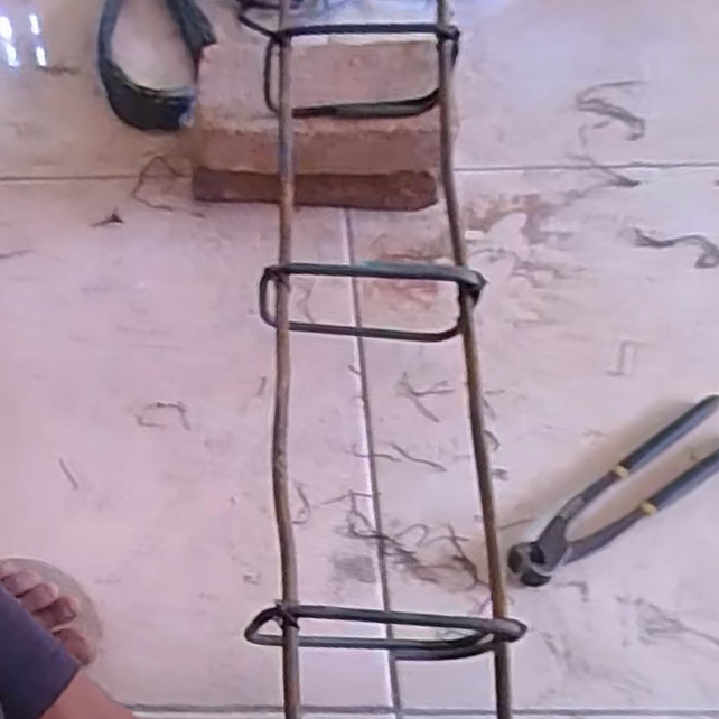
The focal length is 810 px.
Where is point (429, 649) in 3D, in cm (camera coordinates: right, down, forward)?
(4.2, 17.8, 49.4)

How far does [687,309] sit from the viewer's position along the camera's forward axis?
0.769m

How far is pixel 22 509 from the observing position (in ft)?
1.849

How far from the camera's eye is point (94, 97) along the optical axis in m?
0.826

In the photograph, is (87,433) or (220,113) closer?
(87,433)

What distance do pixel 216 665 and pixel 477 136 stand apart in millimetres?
594

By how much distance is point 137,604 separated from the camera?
1.752 feet

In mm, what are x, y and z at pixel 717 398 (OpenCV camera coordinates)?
(267, 38, 701)

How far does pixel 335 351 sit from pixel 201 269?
0.476 feet

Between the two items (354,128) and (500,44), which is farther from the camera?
(500,44)

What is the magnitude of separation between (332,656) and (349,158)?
416 millimetres

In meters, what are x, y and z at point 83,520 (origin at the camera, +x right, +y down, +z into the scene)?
(-0.203, 0.117, 0.567)

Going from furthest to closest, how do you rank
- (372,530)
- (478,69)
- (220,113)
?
(478,69), (220,113), (372,530)

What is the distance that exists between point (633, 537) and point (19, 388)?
47.7cm

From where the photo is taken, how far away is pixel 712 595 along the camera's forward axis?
60.6 centimetres

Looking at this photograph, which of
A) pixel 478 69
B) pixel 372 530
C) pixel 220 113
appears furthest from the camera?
pixel 478 69

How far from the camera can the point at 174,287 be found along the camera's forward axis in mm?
711

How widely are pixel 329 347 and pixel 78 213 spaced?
267 millimetres

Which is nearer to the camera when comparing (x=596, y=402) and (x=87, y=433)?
(x=87, y=433)

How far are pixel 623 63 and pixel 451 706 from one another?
70.1 cm

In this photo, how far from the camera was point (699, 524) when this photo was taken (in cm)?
63.7

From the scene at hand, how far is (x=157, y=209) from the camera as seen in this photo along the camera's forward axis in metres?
0.765

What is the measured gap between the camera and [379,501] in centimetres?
61.7
